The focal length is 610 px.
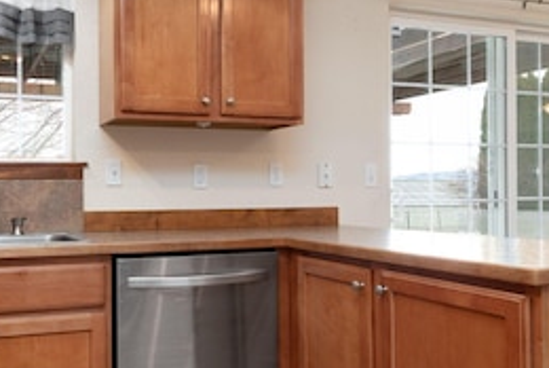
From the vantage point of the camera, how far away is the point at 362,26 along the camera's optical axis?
10.7 feet

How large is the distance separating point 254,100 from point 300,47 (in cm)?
32

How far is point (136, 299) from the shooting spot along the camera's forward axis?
1981mm

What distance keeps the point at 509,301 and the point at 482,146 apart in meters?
2.42

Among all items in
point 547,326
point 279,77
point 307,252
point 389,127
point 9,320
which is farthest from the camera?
point 389,127

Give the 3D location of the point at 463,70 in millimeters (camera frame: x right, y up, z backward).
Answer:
(1047, 639, -3658)

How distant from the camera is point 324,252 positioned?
2.07 metres

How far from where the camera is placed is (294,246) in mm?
2208

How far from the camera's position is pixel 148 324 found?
1997 millimetres

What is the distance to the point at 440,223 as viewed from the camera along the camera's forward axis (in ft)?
11.7

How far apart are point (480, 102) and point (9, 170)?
2642 mm

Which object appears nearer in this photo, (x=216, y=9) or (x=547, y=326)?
(x=547, y=326)

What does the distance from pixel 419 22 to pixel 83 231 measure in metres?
2.18

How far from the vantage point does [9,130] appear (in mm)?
2525

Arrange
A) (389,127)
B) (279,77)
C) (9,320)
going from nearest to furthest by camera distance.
1. (9,320)
2. (279,77)
3. (389,127)

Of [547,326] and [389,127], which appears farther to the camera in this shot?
[389,127]

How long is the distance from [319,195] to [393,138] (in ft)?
1.98

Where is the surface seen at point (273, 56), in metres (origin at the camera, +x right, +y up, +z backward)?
(-0.02, 0.54, -2.61)

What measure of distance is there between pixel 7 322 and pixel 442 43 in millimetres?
2815

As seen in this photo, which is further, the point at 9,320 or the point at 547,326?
the point at 9,320

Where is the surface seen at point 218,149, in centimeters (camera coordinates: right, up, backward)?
(-28, 16, -287)

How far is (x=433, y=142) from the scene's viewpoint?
3.57 metres

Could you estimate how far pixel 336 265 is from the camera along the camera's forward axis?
6.59 feet
